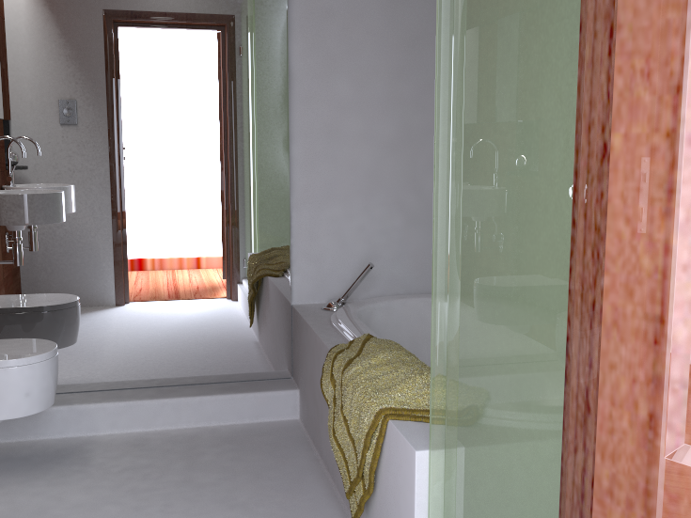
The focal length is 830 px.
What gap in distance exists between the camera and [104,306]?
3408mm

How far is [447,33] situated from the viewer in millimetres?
1751

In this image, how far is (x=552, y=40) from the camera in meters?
1.31

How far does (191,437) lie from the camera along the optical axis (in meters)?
3.27

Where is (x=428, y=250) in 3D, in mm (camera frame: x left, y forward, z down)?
(-369, 3704, -38)

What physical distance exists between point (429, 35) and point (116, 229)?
1541mm

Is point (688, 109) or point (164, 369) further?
point (164, 369)

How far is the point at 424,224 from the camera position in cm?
368

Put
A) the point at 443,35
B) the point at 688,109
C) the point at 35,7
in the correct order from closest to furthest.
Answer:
the point at 688,109
the point at 443,35
the point at 35,7

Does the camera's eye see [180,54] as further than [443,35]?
Yes

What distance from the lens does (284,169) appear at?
11.5 feet

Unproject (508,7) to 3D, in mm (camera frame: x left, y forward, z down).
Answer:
(-288, 1474, -444)

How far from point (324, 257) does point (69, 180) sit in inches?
42.4

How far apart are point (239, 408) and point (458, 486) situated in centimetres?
177

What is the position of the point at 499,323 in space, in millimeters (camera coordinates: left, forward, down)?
(-289, 1550, 121)

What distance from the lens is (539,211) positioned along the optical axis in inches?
54.2

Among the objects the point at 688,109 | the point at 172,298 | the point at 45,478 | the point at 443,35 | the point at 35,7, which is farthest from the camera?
the point at 172,298

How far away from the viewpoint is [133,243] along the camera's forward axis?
3.40 meters

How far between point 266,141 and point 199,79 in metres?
0.36

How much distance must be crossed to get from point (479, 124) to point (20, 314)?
7.76ft

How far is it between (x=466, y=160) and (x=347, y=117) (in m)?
1.91

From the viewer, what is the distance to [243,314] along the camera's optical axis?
354 cm

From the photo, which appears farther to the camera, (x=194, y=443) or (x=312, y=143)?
(x=312, y=143)
